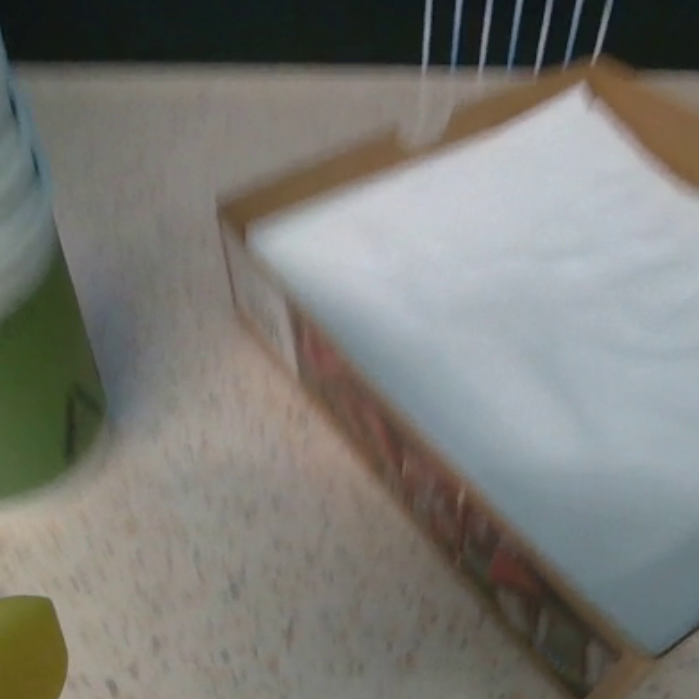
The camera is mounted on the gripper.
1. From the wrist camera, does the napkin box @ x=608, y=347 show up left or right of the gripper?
right
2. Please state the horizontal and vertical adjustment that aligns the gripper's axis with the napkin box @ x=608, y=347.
right: 0.078 m, down: 0.037 m
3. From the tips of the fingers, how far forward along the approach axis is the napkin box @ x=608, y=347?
0.174 m
